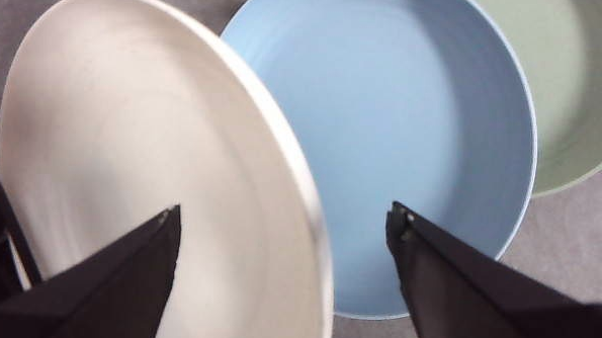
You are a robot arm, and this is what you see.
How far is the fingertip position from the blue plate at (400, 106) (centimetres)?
14.6
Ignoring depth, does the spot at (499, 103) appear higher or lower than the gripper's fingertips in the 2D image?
higher
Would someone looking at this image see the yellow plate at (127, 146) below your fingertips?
no
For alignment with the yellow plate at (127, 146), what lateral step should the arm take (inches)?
left by 2.9
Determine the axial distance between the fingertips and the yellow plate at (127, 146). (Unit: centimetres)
8.1
